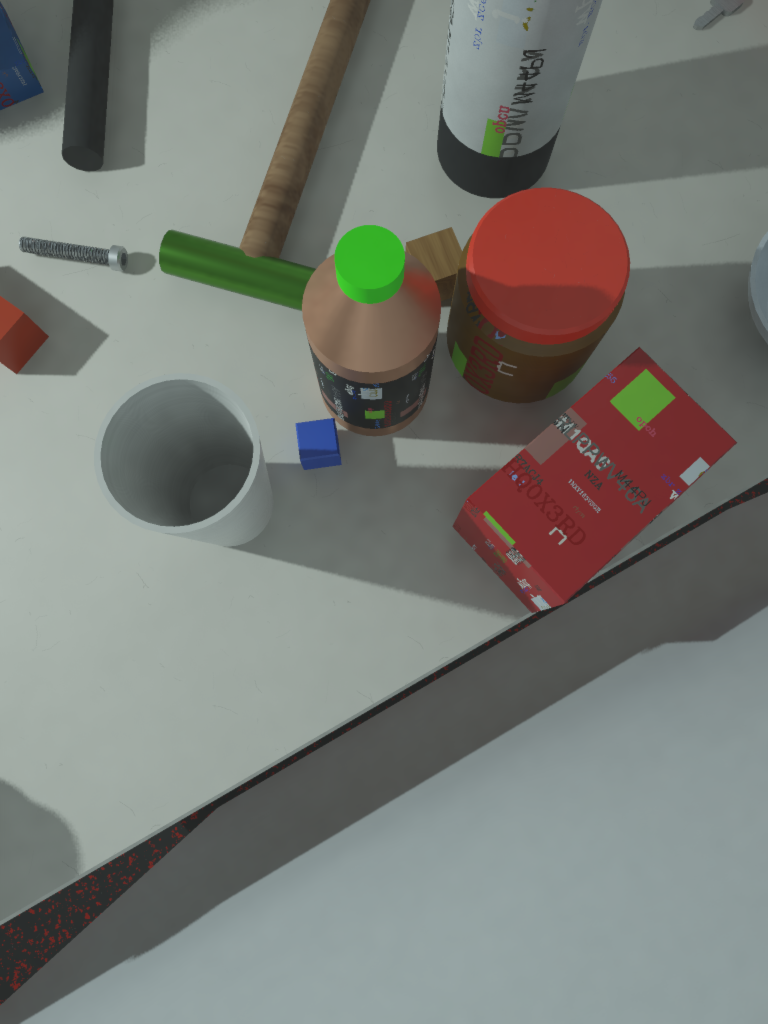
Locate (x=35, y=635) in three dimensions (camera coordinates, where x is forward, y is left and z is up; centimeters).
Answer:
(42.1, 20.3, -7.2)

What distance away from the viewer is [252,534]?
41.6 cm

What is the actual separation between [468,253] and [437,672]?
993 mm

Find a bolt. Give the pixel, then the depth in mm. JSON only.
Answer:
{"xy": [77, 252], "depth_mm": 456}

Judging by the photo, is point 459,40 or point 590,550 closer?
point 590,550

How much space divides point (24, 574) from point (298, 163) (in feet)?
0.99

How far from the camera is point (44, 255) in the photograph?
18.17 inches

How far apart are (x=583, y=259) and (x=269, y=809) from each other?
651 mm

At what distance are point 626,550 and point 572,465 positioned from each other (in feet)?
0.33

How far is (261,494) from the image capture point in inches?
14.27

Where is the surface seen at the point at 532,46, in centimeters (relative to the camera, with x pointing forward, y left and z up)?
(35.7, -7.3, 23.0)

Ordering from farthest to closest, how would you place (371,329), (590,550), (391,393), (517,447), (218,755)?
(517,447), (218,755), (391,393), (590,550), (371,329)

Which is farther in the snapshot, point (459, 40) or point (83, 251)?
point (83, 251)

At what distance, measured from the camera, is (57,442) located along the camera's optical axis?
44.4cm

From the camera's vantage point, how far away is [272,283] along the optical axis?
1.438ft

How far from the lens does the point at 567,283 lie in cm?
36.0

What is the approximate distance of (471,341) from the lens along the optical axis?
1.300 ft

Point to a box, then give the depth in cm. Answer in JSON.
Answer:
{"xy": [591, 482], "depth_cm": 35.7}

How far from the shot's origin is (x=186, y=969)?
1.119 feet
